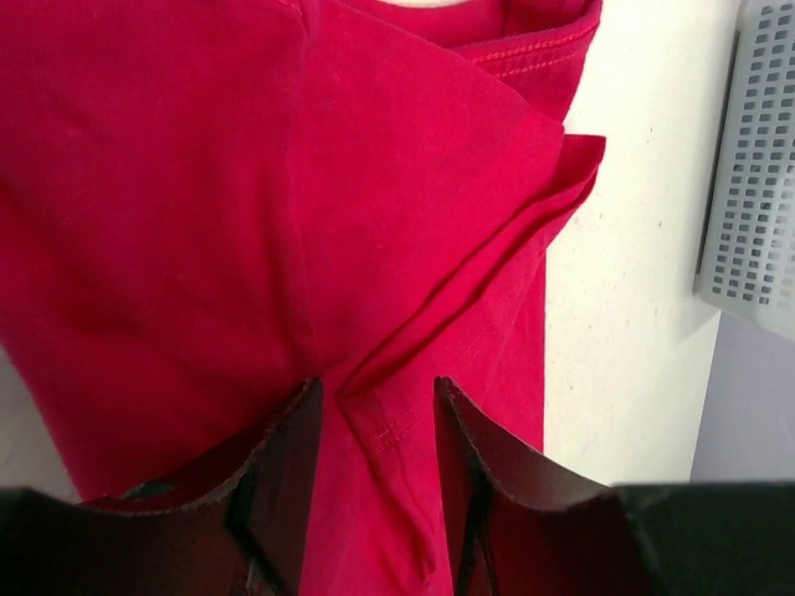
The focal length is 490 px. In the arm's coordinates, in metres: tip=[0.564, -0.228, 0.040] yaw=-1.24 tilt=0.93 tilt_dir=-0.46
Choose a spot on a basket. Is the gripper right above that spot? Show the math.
Basket: at (758, 163)
Spot straight below the gripper: (358, 372)
Error right in the image ≈ 0.430 m
Error up in the image ≈ 0.081 m
Image right, in the arm's axes = (cos(yaw), sin(yaw)) = (cos(-1.24), sin(-1.24)) = (0.325, -0.946)
Image up, in the arm's axes = (-sin(yaw), cos(yaw)) = (0.946, 0.325)
Move = error right * image right + error up * image up = 0.430 * (0.325, -0.946) + 0.081 * (0.946, 0.325) = (0.216, -0.380) m
Goal = tip + move = (0.564, -0.228) + (0.216, -0.380) = (0.780, -0.608) m
Length of the move = sqrt(0.216^2 + (-0.380)^2) = 0.437 m
Lined up (within 0.02 m)? 0.437 >= 0.02, so no
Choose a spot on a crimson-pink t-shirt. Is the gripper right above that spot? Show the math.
Crimson-pink t-shirt: at (188, 186)
Spot straight below the gripper: (358, 372)
Error right in the image ≈ -0.048 m
Error up in the image ≈ 0.059 m
Image right, in the arm's axes = (cos(yaw), sin(yaw)) = (cos(-1.24), sin(-1.24)) = (0.325, -0.946)
Image up, in the arm's axes = (-sin(yaw), cos(yaw)) = (0.946, 0.325)
Move = error right * image right + error up * image up = -0.048 * (0.325, -0.946) + 0.059 * (0.946, 0.325) = (0.040, 0.065) m
Goal = tip + move = (0.564, -0.228) + (0.040, 0.065) = (0.604, -0.163) m
Length of the move = sqrt(0.040^2 + 0.065^2) = 0.076 m
Lined up (within 0.02 m)? 0.076 >= 0.02, so no
